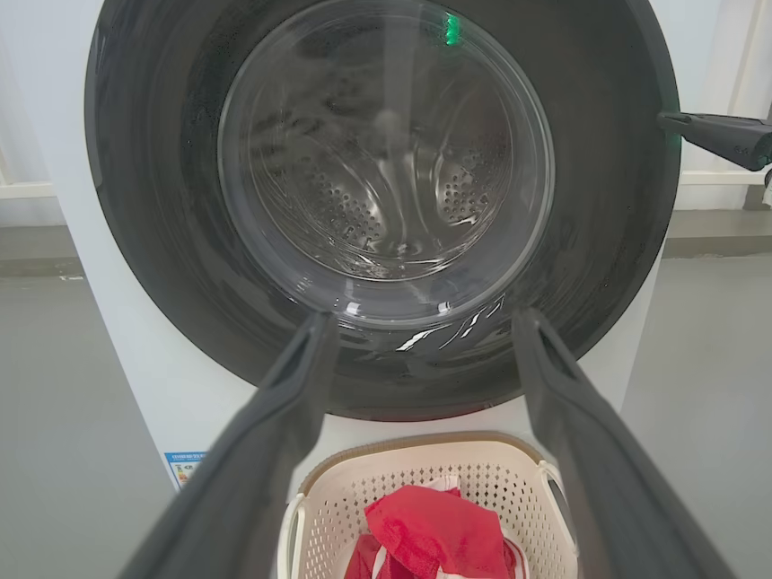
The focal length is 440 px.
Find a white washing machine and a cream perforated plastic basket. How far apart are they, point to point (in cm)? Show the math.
White washing machine: pixel (362, 104), depth ≈ 39.0 cm
Cream perforated plastic basket: pixel (509, 477), depth ≈ 52.8 cm
Gap in the image plane ≈ 43.3 cm
Depth gap = 52.8 − 39.0 = 13.8 cm
Straight-line distance = √(gap in the image plane² + depth gap²) = √(43.3² + 13.8²) = 45.4 cm
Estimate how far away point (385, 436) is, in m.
0.523
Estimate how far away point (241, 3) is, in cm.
30.8
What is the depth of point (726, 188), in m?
1.446
